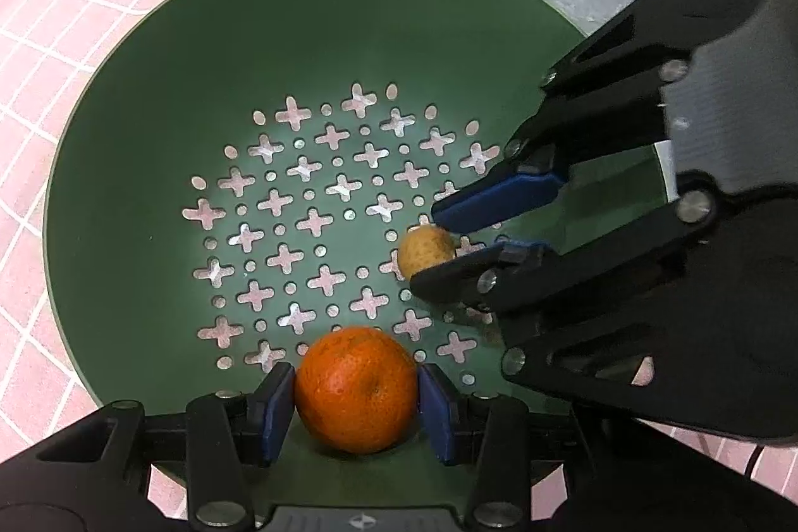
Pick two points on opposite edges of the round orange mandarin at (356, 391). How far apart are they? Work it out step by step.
Real size ~ 3.8 cm
Endpoints: (356, 326), (356, 455)
Size in pixels = 455 - 326 = 129 px
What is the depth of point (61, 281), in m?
0.12
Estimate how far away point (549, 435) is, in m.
0.09
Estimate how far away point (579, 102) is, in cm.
11.3
